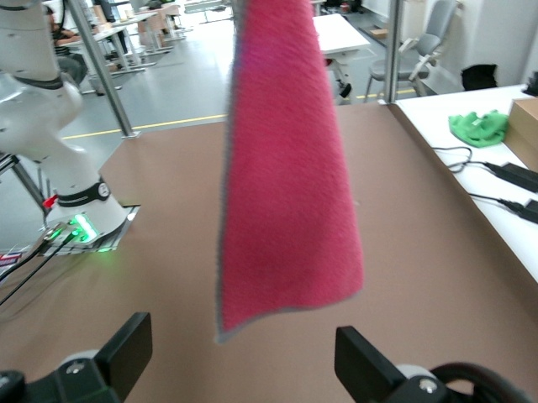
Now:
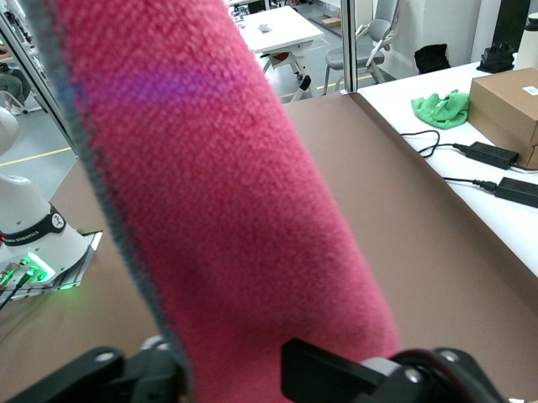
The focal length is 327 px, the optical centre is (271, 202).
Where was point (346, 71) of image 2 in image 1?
[387, 82]
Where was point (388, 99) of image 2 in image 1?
[426, 113]
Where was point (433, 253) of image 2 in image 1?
[447, 263]
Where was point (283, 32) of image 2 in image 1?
[330, 38]
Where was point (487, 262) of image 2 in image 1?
[501, 277]
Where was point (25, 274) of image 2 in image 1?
[70, 234]
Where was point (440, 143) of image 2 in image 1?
[471, 160]
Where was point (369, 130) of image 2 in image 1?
[401, 141]
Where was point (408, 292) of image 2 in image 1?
[417, 295]
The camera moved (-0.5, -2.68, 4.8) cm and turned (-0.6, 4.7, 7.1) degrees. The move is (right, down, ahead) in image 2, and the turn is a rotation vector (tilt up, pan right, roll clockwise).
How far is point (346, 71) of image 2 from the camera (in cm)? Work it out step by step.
In image 1: (387, 82)
Lens distortion: small
With the camera's turn undone = (387, 82) rotated by (0.6, -4.7, -7.1) degrees = (343, 69)
Disparity in x = 343 - 346 = -3 px, too small to triangulate
Depth ≈ 128.4 cm
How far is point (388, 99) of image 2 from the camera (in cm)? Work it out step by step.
In image 1: (426, 113)
Lens distortion: small
With the camera's turn undone = (426, 113) rotated by (0.6, -4.7, -7.1) degrees = (383, 96)
Disparity in x = 383 - 388 = -5 px, too small to triangulate
Depth ≈ 121.3 cm
